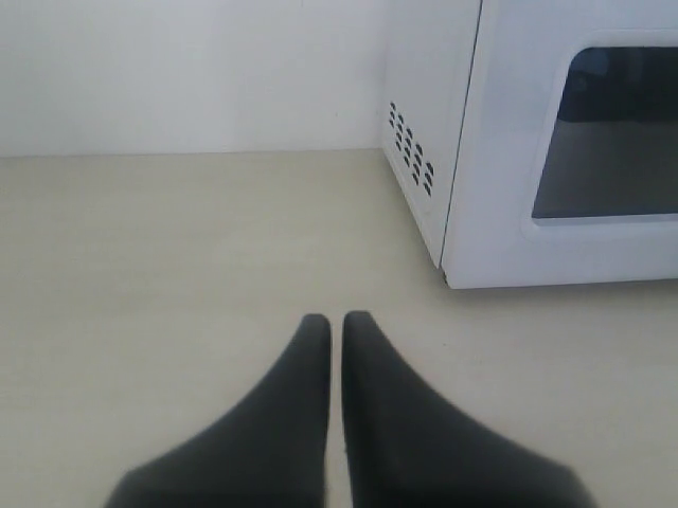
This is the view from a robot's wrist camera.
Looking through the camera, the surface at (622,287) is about 43 centimeters away.
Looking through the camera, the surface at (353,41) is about 57 centimeters away.
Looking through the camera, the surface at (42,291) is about 42 centimeters away.
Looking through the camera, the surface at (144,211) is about 54 centimeters away.
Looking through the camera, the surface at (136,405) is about 33 centimeters away.
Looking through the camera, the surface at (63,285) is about 43 centimeters away.
